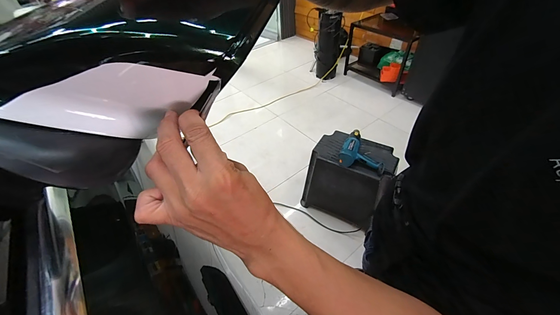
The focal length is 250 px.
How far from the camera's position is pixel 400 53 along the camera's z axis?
2189mm

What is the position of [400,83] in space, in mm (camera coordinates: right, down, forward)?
(1047, -641, 2125)

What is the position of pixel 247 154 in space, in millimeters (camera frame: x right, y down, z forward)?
(-242, -21, 1809)

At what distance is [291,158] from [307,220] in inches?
20.20

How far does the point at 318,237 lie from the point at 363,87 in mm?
1575

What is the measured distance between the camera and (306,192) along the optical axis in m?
1.395

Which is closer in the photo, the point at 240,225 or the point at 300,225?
the point at 240,225

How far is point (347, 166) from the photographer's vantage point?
3.692 feet

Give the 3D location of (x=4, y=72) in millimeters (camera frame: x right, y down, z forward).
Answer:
(-178, -55, 159)

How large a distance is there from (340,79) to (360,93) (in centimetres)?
30.4

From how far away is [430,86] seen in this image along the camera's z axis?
6.693ft

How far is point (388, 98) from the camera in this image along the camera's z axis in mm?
2173

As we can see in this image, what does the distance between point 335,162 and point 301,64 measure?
194.3 centimetres

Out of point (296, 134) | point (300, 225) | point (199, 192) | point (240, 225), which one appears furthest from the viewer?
point (296, 134)

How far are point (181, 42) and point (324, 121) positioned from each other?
1972 mm

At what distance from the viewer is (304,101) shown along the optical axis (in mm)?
2271

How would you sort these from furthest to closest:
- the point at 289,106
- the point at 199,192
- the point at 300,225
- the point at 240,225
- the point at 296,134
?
the point at 289,106
the point at 296,134
the point at 300,225
the point at 240,225
the point at 199,192

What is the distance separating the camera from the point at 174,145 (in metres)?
0.177

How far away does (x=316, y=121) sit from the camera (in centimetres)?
208.1

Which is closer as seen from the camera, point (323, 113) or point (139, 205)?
point (139, 205)

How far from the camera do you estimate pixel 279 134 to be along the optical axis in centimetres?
195.1

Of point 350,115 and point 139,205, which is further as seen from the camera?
point 350,115

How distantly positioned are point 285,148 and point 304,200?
53.7 centimetres
